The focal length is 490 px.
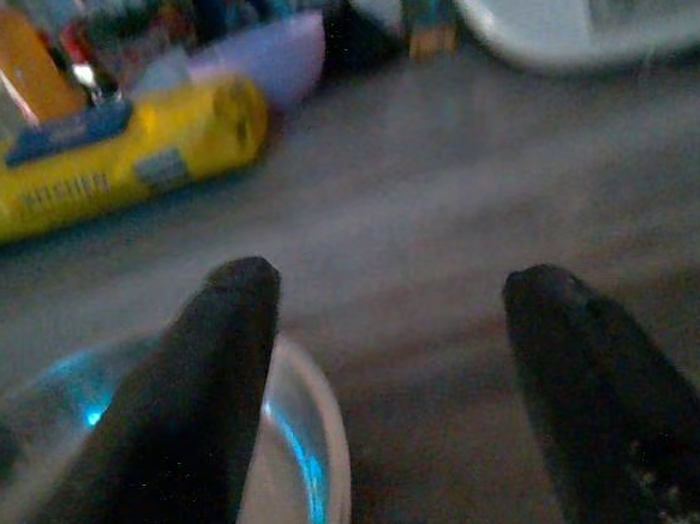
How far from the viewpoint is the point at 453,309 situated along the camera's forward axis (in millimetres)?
186

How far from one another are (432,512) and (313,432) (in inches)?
1.56

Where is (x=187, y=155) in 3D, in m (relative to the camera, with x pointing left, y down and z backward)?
(0.101, -0.067, -0.301)

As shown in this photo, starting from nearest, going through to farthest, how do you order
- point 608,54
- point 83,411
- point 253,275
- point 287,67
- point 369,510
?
point 253,275
point 369,510
point 83,411
point 608,54
point 287,67

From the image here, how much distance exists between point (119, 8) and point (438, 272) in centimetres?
41.5

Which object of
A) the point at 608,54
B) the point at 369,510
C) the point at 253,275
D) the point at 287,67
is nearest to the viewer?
the point at 253,275

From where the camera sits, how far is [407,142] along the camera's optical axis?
1.054 ft

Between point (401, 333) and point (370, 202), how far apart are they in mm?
106

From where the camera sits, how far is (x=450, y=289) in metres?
0.195

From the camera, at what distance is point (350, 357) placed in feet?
0.587

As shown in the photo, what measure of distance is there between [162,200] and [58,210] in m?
0.067

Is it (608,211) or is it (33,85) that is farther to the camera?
(33,85)

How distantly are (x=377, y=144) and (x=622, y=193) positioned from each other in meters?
0.162

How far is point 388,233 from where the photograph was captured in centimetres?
24.1

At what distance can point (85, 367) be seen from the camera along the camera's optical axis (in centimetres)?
19.0

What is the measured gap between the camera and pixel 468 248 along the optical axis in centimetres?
21.4

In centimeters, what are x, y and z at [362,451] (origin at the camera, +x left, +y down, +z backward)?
(-0.4, 5.7, -14.5)

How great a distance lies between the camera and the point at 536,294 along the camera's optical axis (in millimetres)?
88

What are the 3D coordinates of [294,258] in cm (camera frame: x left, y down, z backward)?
(2.8, -0.2, -24.4)

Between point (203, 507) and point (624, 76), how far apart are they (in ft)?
1.146

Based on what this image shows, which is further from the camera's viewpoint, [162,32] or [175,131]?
[162,32]

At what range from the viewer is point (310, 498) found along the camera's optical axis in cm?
13.7

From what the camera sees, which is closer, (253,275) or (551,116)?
(253,275)
